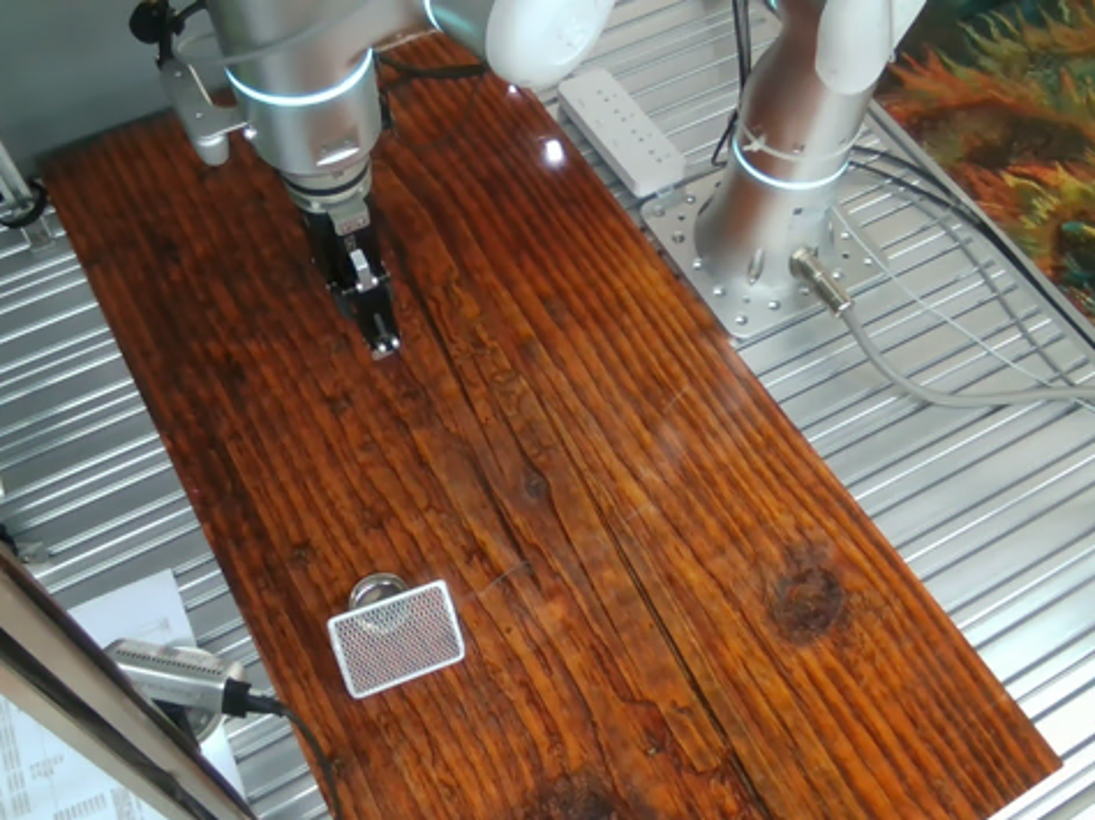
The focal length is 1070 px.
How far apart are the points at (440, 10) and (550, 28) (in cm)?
7.7
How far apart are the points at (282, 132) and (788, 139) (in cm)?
53.9
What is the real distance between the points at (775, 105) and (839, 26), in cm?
12.9
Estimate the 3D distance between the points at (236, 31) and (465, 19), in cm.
14.3
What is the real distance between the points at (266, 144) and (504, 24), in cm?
21.0
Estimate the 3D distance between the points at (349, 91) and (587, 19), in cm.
17.1
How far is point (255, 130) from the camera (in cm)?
75.0
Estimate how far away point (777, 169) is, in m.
1.095
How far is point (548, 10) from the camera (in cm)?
64.1
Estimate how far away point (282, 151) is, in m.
0.753
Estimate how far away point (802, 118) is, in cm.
103.1
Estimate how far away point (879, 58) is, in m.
0.983
